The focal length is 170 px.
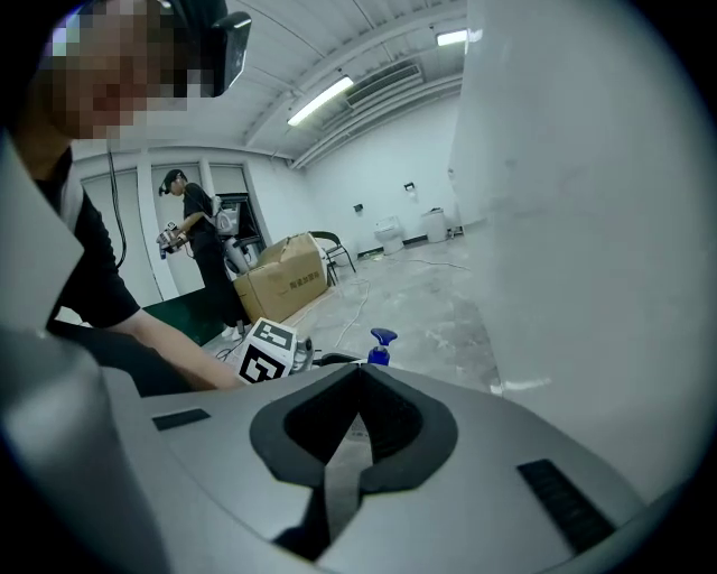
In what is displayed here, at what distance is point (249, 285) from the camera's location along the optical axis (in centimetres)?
112.4

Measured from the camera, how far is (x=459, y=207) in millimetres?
566

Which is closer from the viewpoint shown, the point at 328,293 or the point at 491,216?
the point at 491,216

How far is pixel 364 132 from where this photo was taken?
2.828 m

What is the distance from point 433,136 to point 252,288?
3.608 metres

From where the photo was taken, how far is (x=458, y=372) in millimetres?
379

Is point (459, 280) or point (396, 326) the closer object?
point (396, 326)

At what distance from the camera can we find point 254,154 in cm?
264.2

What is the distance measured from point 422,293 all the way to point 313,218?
3.656m

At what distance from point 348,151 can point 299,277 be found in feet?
10.629

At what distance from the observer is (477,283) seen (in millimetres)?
535

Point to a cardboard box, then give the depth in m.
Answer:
(286, 280), 1.360 m

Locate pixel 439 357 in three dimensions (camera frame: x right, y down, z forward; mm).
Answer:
(247, 233, 458)

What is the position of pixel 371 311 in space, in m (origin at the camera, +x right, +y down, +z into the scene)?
(0.073, 0.173, 0.943)

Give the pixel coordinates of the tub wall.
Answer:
[593,202]

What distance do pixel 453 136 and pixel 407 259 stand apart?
8.298 feet

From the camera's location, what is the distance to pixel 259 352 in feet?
0.563

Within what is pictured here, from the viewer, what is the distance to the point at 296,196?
3.510 metres
